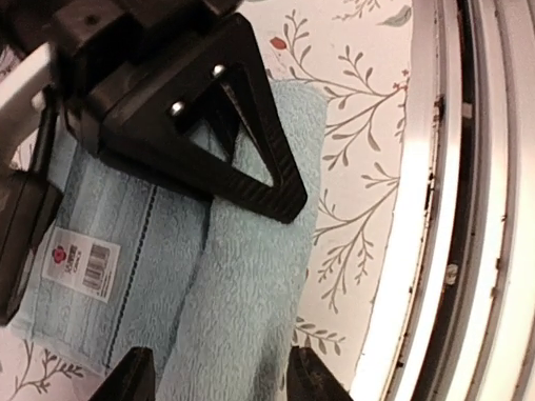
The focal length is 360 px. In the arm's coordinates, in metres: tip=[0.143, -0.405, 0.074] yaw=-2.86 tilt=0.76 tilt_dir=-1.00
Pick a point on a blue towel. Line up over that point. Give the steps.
Blue towel: at (207, 279)
Going straight down, the gripper lands at: (245, 344)
Offset right in the picture ≈ -0.016 m
Offset up in the picture ≈ 0.025 m
Picture right, in the arm's axes = (cos(yaw), sin(yaw)) = (cos(-2.86), sin(-2.86)) = (-0.961, -0.278)
Picture up, in the arm's axes = (-sin(yaw), cos(yaw)) = (0.278, -0.961)
Move = offset right × picture right + offset up × picture up = -0.016 × (-0.961, -0.278) + 0.025 × (0.278, -0.961) = (0.022, -0.020) m
New position = tip + move = (0.143, -0.405) + (0.022, -0.020) = (0.165, -0.425) m
Distance to move = √(0.022² + (-0.020)²) = 0.030 m
Lined up before moving (within 0.02 m)? 0.030 ≥ 0.02, so no
